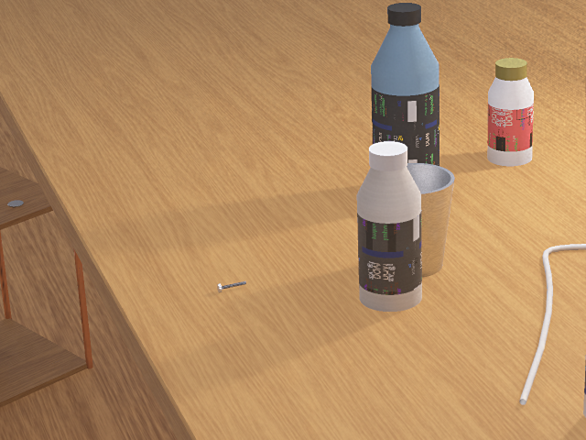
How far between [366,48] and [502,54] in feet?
0.534

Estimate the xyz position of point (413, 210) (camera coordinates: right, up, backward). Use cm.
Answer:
(9.4, 0.7, -121.1)

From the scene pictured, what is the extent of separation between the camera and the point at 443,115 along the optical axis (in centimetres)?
164.3

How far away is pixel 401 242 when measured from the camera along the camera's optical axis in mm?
1215

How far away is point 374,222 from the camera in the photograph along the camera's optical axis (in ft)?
3.970

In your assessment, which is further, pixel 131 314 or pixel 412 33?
pixel 412 33

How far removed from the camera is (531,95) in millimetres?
1487

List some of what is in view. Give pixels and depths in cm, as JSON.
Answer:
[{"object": "bottle", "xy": [406, 87], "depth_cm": 138.2}]

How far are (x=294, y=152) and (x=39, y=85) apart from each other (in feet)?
1.238

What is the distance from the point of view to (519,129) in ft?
4.892

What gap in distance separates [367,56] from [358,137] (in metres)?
0.264

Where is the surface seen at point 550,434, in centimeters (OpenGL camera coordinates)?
(17.6, -14.6, -106.4)

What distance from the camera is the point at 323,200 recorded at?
4.753ft

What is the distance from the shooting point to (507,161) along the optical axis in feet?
4.936

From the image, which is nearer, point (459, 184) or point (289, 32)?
point (459, 184)

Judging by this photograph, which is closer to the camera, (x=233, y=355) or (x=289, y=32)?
(x=233, y=355)

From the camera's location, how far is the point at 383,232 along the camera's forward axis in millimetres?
1211

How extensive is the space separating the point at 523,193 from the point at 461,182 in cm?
6.2
